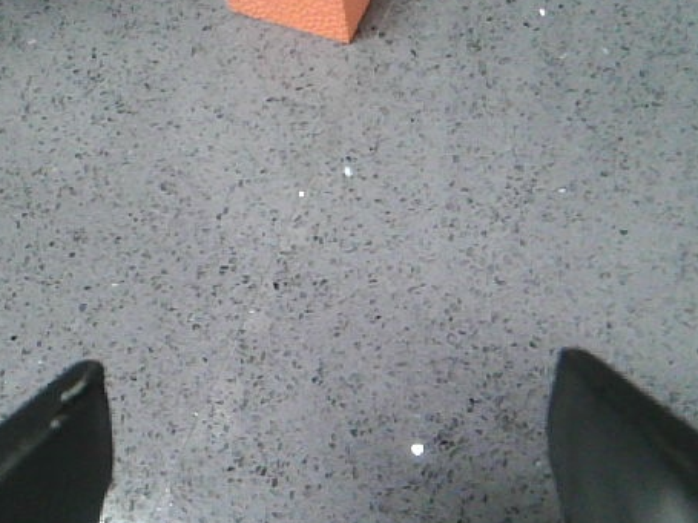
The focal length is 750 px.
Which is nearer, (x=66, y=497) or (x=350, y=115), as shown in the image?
(x=66, y=497)

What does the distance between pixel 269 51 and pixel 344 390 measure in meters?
0.154

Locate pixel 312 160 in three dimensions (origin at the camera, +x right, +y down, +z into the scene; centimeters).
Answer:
(-1.5, -4.2, 30.9)

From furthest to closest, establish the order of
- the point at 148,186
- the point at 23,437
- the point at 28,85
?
the point at 28,85
the point at 148,186
the point at 23,437

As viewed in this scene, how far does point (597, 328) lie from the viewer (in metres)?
0.274

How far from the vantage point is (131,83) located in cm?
33.0

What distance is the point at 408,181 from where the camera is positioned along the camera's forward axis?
30.1 centimetres

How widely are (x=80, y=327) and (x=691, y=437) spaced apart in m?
0.246

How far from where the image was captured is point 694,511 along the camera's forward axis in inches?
3.12

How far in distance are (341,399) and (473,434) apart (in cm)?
4.7

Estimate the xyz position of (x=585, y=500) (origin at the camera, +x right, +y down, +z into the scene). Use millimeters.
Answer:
(32, 32, 107)

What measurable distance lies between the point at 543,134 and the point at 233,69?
0.445 ft

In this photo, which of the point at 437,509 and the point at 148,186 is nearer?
the point at 437,509

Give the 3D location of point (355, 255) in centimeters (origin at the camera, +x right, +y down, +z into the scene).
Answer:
(0.2, -0.2, 29.2)

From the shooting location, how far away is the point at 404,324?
0.921 ft

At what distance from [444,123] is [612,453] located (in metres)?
0.227

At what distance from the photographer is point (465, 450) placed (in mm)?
264

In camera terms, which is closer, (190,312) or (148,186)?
(190,312)

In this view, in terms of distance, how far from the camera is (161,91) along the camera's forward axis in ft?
1.074

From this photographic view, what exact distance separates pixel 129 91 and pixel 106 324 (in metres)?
0.107

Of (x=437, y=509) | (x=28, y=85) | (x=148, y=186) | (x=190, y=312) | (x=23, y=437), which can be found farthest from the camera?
(x=28, y=85)

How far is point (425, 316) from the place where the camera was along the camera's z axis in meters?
0.281

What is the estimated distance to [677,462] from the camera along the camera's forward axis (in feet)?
0.281
